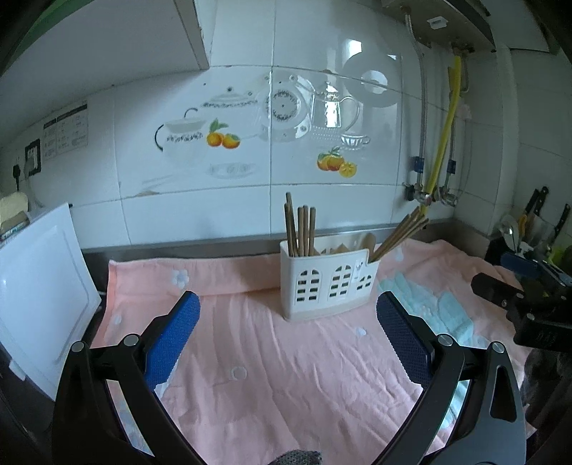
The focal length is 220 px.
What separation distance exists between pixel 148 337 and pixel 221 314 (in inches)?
14.21

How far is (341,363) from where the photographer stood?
0.30 metres

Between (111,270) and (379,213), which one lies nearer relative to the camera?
(111,270)

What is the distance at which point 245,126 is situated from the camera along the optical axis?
385mm

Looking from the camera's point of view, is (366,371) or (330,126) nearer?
(366,371)

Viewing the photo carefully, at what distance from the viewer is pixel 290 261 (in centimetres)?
34.1

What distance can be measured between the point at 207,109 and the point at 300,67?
20.6 cm

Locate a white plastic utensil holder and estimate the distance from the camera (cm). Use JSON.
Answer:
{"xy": [327, 284], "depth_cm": 37.5}

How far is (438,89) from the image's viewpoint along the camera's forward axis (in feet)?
1.43

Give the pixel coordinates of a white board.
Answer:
(39,297)

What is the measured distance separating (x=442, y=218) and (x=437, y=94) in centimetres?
40.6

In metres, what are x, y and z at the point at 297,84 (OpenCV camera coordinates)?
(0.018, -0.296, 0.372)

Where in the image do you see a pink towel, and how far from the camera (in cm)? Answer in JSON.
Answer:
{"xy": [272, 358], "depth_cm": 31.2}

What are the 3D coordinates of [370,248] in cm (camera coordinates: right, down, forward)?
(16.7, 3.4, 42.3)

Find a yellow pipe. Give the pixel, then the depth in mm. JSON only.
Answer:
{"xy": [443, 137], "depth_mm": 434}

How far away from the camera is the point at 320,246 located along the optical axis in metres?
0.41

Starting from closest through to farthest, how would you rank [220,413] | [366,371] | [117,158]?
[220,413] → [366,371] → [117,158]

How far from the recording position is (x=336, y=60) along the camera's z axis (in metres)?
0.36

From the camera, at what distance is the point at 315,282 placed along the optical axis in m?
0.37

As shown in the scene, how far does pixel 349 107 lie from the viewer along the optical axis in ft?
1.36

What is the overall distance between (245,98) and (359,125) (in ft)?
0.83
